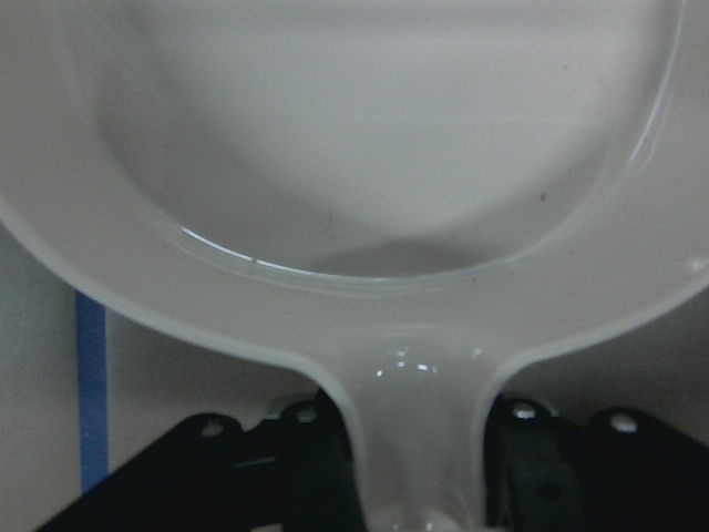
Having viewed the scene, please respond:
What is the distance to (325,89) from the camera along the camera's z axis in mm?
151

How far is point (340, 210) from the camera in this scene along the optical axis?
154 millimetres

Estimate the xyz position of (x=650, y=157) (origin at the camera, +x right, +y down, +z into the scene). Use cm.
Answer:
(8.9, -3.2, 15.5)

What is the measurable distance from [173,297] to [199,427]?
0.151 feet

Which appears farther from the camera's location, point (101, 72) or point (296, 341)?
point (101, 72)

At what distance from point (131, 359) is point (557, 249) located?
0.457 feet

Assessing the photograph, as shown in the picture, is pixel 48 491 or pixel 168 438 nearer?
pixel 168 438

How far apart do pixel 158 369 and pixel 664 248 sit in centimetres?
15.9

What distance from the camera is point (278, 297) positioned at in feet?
0.48

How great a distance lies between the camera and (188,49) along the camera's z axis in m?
0.15

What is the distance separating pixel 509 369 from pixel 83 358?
0.13 m

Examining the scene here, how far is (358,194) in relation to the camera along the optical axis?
154mm

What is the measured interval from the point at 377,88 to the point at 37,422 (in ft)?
0.50

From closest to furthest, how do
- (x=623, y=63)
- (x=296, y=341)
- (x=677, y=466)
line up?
(x=677, y=466) → (x=296, y=341) → (x=623, y=63)

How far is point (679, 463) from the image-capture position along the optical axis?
0.09 m

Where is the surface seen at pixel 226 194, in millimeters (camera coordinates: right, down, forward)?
(-40, -21, 155)

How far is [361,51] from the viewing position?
15.0 cm

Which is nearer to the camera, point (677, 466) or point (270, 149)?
point (677, 466)

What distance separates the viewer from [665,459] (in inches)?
3.69

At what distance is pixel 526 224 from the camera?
0.16 meters

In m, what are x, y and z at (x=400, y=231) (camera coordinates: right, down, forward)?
(0.012, -0.010, 0.155)

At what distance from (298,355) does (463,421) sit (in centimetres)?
4.1

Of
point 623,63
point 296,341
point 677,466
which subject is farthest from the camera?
point 623,63
